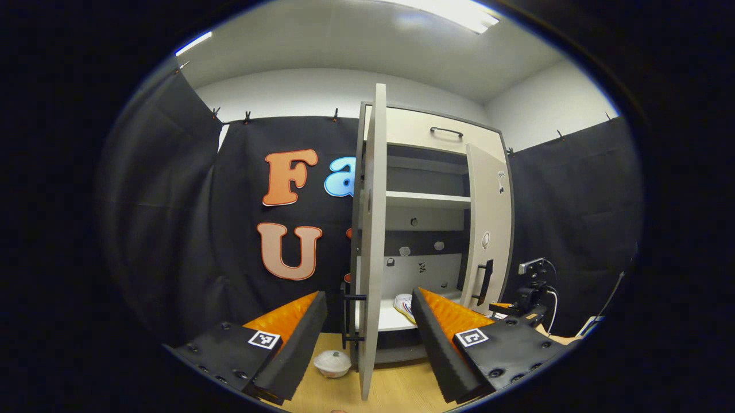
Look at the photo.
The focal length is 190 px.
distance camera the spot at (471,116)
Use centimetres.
around 171.6 cm
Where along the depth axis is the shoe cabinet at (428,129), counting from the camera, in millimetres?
around 516 mm
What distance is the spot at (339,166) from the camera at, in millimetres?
around 848 mm
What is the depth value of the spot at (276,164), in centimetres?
around 79.1 cm
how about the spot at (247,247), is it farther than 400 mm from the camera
yes
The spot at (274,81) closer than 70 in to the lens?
yes
